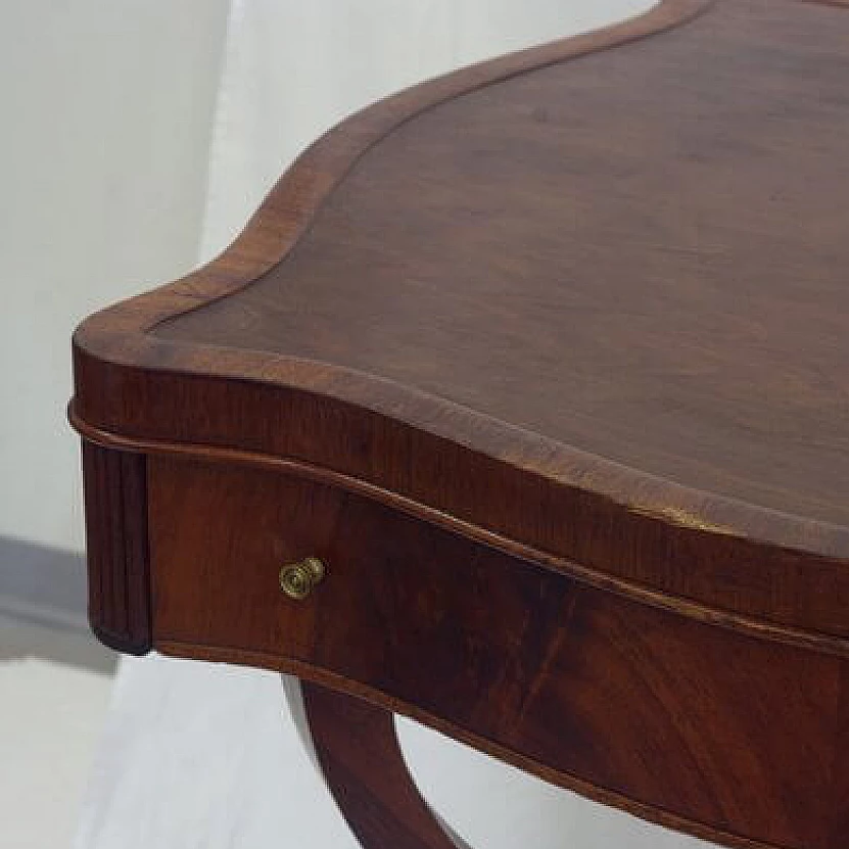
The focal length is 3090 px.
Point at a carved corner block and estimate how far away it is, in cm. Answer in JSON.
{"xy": [116, 548], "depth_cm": 147.7}
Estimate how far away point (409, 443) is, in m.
1.380
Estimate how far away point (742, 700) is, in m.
1.357
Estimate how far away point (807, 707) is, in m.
1.345
